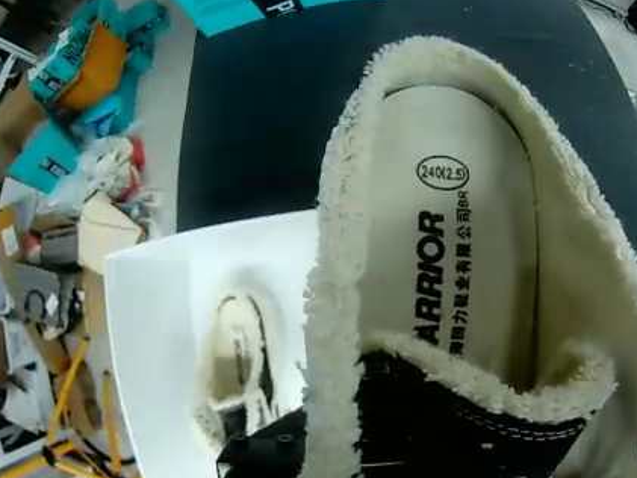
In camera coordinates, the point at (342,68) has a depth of 37.1 cm.
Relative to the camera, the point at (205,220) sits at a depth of 37.2 cm.
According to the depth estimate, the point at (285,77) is 38.2 cm from the camera.
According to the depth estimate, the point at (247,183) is 36.9 cm from the camera.
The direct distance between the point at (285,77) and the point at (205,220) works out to 21.0 cm.
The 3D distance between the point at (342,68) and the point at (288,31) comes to 11.5 cm.
